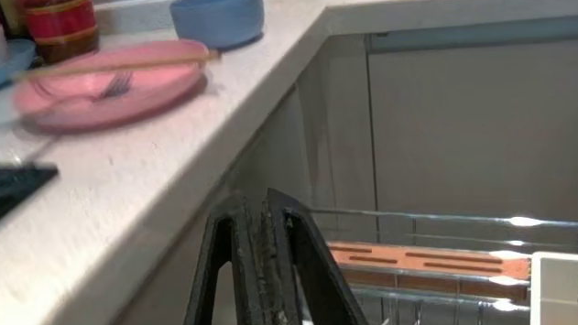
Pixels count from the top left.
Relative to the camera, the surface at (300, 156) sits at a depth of 87.1 cm.
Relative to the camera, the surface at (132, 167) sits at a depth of 45.1 cm.
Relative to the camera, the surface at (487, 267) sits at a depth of 71.7 cm.
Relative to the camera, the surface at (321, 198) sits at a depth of 93.4 cm.
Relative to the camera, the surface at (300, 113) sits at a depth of 83.8 cm.
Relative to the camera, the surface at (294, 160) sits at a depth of 87.8 cm.
